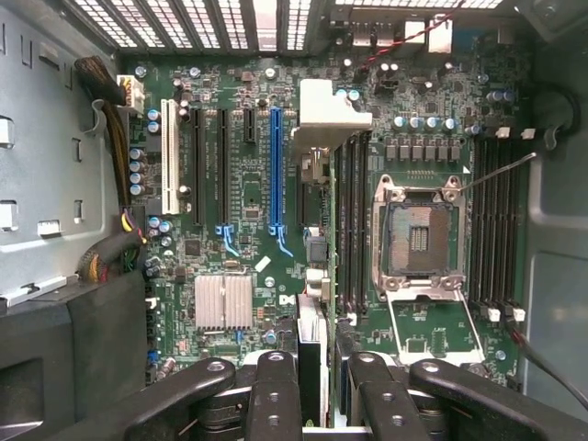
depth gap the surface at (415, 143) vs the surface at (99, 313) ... 9 centimetres
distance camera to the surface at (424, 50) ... 26 centimetres
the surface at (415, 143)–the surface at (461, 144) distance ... 4 centimetres
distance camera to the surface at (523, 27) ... 26 centimetres
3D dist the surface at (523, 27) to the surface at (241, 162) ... 23 centimetres
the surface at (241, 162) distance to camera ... 29 centimetres
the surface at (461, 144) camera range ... 29 centimetres
